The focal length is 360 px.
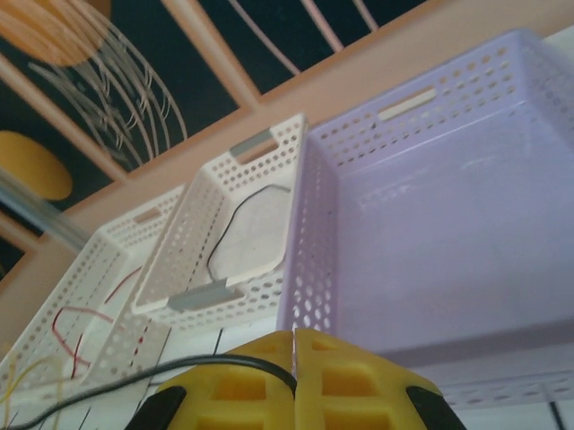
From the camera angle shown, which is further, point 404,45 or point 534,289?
point 404,45

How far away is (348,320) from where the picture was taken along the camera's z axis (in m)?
0.33

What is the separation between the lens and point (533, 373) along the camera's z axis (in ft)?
0.58

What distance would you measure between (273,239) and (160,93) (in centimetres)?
33.8

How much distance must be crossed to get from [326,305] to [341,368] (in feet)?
0.85

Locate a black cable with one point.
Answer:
[215,359]

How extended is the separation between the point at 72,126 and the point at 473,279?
724mm

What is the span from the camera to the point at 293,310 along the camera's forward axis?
10.94 inches

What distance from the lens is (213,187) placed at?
60.2cm

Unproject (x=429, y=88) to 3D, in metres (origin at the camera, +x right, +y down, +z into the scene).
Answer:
(0.161, -0.148, 0.398)

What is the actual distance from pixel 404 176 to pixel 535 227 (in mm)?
157

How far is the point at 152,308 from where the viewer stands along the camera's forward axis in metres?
0.37

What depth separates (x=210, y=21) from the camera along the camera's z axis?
51.5cm

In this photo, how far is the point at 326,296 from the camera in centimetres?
33.1

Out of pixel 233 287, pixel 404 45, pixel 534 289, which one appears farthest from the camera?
pixel 404 45

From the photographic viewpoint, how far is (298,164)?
407 millimetres

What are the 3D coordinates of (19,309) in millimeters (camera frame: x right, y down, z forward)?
(-570, 193, 747)

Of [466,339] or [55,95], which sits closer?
[466,339]
